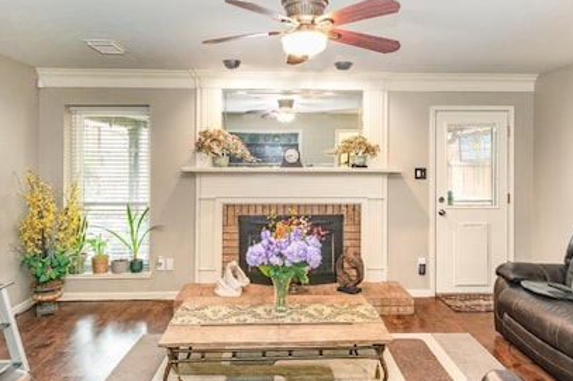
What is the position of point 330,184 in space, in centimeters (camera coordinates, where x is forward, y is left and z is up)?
(472, -48, 7)

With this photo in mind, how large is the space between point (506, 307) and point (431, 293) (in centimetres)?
143

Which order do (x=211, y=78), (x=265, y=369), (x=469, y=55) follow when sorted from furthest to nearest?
(x=211, y=78)
(x=469, y=55)
(x=265, y=369)

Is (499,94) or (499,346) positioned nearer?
(499,346)

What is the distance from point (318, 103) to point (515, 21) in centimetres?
243

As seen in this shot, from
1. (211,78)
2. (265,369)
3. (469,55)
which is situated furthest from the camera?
(211,78)

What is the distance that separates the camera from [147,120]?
4.81 m

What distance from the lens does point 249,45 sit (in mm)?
3529

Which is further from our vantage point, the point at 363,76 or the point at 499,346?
the point at 363,76

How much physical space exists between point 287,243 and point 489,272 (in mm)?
3108

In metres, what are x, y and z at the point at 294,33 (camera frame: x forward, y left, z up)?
(2.20, -0.04, 0.83)

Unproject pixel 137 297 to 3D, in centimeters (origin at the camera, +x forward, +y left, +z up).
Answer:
(478, 163, -115)

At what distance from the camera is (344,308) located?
314 centimetres

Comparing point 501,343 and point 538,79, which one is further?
point 538,79

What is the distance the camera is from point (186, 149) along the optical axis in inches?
186

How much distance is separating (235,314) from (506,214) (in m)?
3.48

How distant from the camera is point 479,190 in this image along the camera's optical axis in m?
4.93

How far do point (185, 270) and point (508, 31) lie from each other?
385 centimetres

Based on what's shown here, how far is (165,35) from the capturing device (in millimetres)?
3267

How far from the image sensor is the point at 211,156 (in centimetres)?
467

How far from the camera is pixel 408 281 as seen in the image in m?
4.91

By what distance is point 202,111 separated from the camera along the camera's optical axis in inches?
184

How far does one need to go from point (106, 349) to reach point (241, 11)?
9.21 ft
